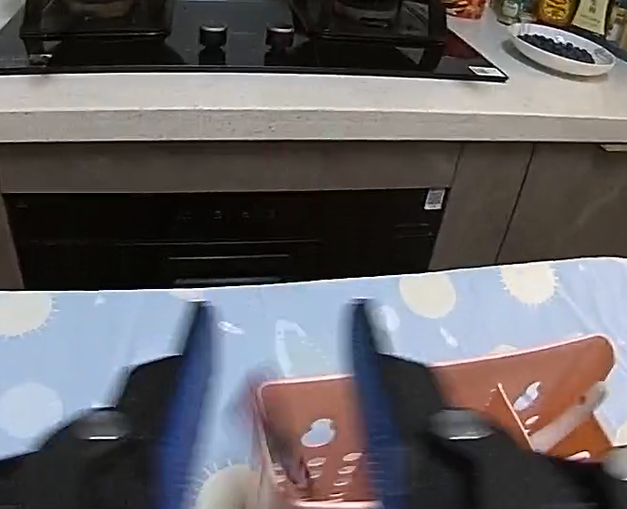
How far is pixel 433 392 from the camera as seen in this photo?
102 mm

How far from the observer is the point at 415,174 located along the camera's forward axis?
74.3cm

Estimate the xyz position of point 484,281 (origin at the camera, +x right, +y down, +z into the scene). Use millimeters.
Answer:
(158, 27, 515)

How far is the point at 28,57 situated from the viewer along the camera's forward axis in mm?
654

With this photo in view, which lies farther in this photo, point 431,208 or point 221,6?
point 221,6

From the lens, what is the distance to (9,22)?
758 millimetres

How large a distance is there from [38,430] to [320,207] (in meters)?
0.484

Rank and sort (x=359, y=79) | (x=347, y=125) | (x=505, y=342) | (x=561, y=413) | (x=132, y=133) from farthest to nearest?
(x=359, y=79) → (x=347, y=125) → (x=132, y=133) → (x=505, y=342) → (x=561, y=413)

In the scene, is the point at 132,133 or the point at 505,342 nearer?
the point at 505,342

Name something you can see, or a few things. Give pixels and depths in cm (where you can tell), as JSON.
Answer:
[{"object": "L-shaped counter", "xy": [279, 112], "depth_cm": 63.0}, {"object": "pink perforated utensil basket", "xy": [352, 502]}, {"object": "blue sun-print cloth", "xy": [91, 336], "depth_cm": 40.8}]

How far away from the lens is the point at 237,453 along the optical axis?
0.358 meters

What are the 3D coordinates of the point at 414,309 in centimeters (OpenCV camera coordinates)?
(8.5, 4.7, 47.9)

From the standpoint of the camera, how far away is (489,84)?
770 mm

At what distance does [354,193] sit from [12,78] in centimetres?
46.7

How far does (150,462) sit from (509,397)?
24.6 cm

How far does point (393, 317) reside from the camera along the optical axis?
46.7 cm

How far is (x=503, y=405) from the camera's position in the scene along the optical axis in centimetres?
27.4

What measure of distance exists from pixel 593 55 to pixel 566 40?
0.080m
